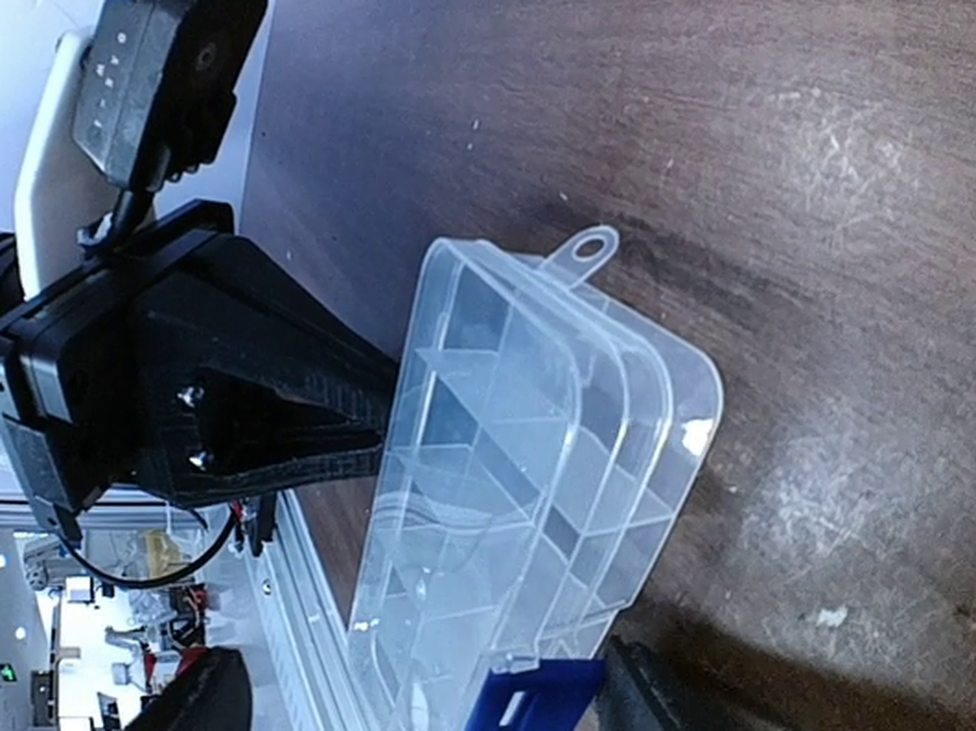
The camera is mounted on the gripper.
Input: Should the jaws be shifted right to match up with the blue latch?
Output: yep
